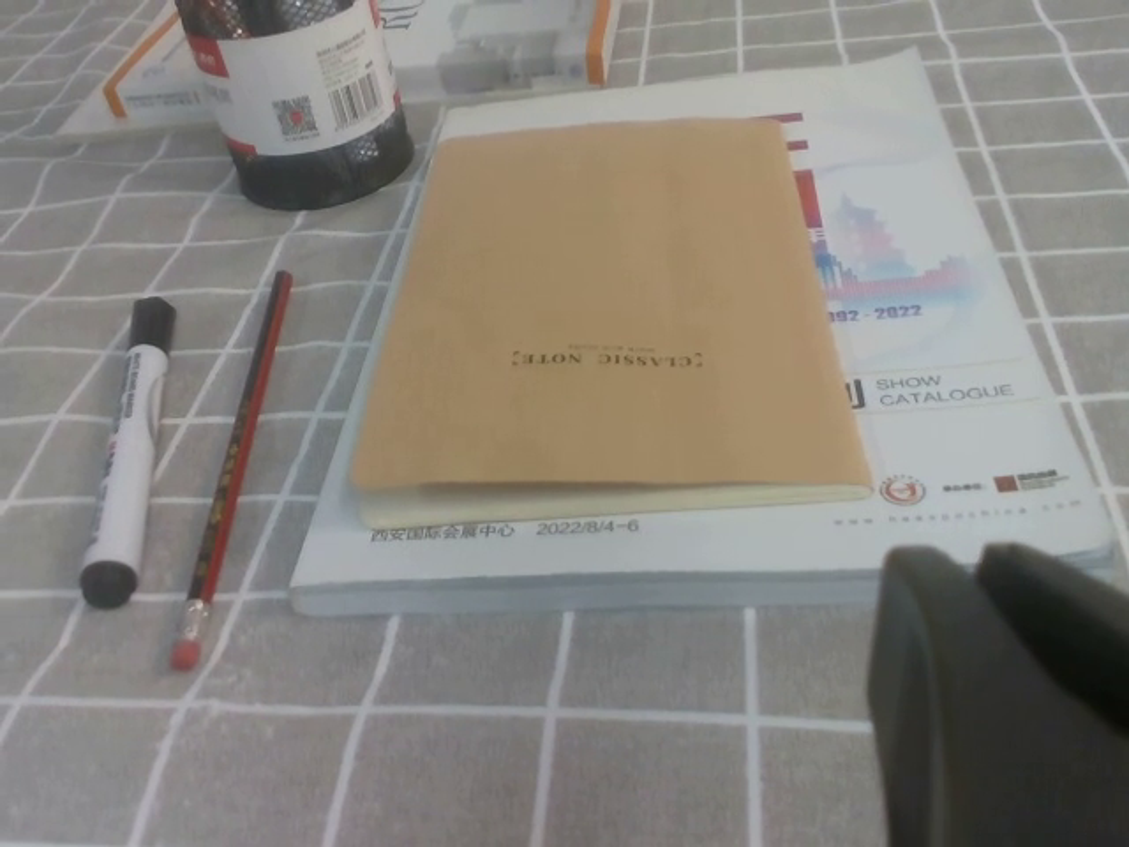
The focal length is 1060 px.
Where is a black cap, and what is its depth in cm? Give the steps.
Position in the image: (154, 318)
Edges: (130, 321), (172, 328)
Size in pixels = √((172 − 130)² + (328 − 321)²) = 43 px
Physical size ≈ 1.6 cm
Depth = focal length × physical size ÷ size in pixels = 1060 × 1.6 ÷ 43 = 39.4 cm
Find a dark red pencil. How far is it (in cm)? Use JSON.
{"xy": [209, 563], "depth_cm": 31.5}
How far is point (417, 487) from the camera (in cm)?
29.2
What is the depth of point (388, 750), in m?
0.26
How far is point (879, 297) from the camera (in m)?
0.35
